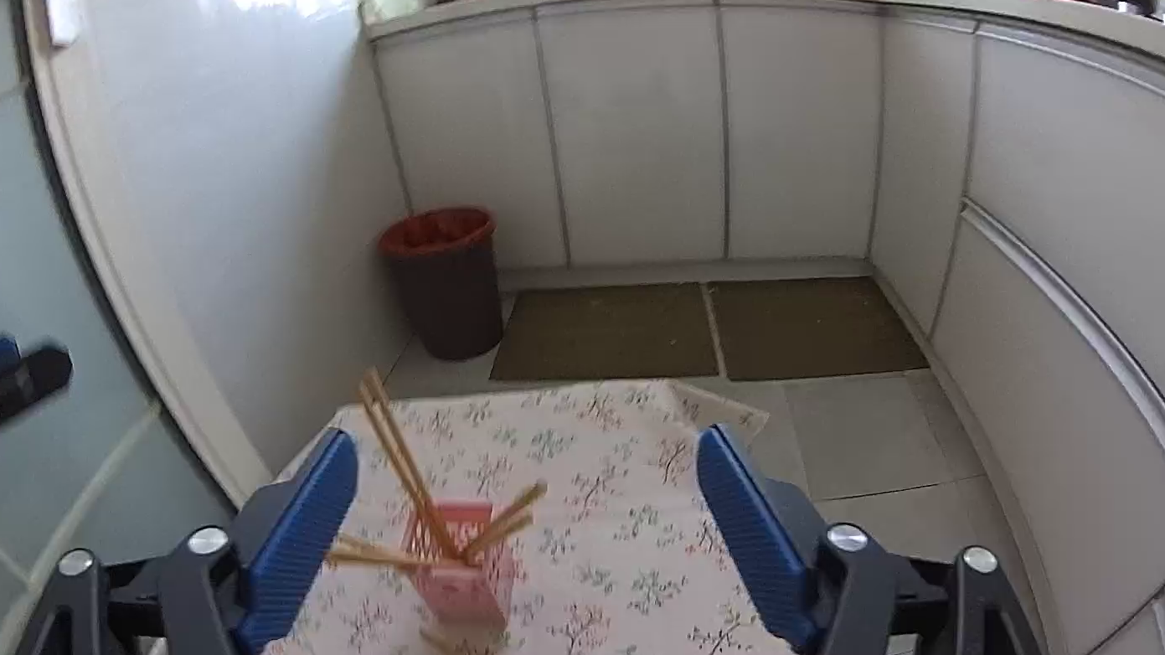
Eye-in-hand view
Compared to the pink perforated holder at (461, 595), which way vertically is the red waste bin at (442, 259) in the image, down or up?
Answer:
Up
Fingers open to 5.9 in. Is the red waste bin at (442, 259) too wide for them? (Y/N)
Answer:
Y
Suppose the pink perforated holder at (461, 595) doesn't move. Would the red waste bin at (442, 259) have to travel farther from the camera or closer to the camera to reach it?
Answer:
Closer
